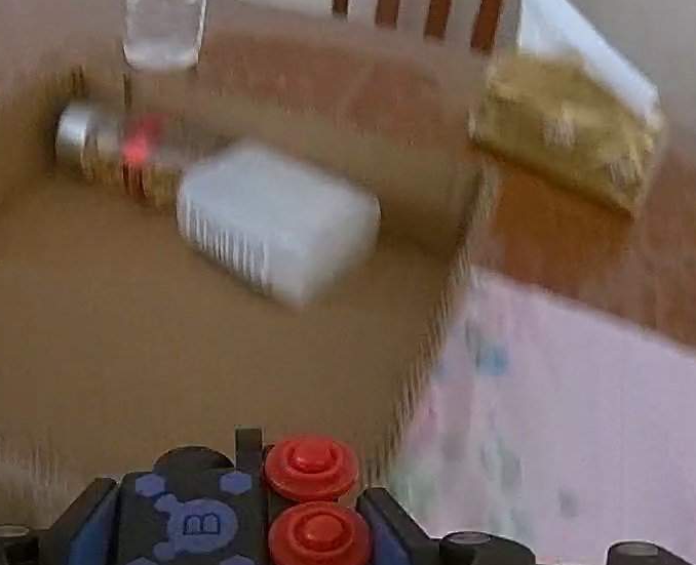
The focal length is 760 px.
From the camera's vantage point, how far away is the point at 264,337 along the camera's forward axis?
35.0 cm

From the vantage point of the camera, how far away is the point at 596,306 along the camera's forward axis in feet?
1.402

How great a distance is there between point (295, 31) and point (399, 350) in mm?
380

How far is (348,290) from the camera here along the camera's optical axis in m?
0.385

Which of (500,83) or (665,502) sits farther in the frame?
(500,83)

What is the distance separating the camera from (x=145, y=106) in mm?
412

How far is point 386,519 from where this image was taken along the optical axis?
0.118 metres

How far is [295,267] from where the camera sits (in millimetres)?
351

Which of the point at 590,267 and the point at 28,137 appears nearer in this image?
the point at 28,137

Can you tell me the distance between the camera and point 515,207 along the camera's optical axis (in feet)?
1.599

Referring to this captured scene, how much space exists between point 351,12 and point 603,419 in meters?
1.053

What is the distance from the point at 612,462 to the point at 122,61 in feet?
1.486

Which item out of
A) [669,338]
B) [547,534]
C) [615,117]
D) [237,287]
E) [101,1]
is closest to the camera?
[547,534]

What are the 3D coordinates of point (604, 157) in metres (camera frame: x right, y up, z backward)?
(0.174, 0.084, -0.491)

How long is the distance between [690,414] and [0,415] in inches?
13.30

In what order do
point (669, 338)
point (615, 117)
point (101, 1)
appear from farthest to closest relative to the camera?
point (101, 1) > point (615, 117) > point (669, 338)

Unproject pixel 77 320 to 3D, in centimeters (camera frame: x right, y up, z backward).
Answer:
(-12.6, -1.7, -34.2)

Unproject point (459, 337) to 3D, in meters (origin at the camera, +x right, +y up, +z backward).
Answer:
(0.057, -0.028, -0.388)

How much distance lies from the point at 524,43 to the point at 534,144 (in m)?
0.077

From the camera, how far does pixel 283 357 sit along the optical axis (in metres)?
0.343

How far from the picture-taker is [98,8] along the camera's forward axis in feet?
2.085

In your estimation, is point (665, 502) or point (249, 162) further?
point (249, 162)

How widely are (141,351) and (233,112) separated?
144 millimetres
